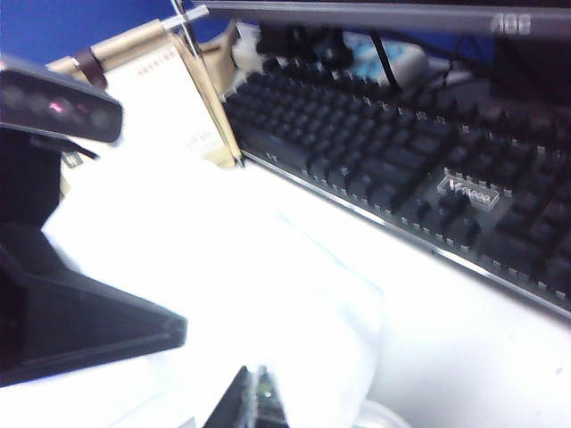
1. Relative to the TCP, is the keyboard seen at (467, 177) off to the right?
yes
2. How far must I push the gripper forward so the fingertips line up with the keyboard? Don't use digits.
twenty-two centimetres
